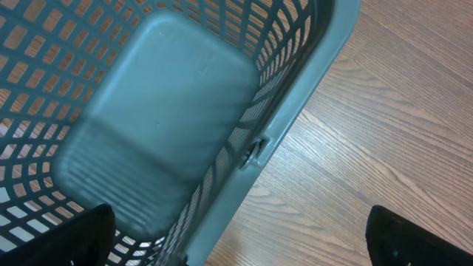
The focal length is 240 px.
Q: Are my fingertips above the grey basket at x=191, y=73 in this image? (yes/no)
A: No
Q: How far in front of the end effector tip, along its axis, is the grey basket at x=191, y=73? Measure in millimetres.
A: About 350 mm
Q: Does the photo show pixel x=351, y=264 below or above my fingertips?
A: Below
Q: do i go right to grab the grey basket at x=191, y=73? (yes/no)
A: No
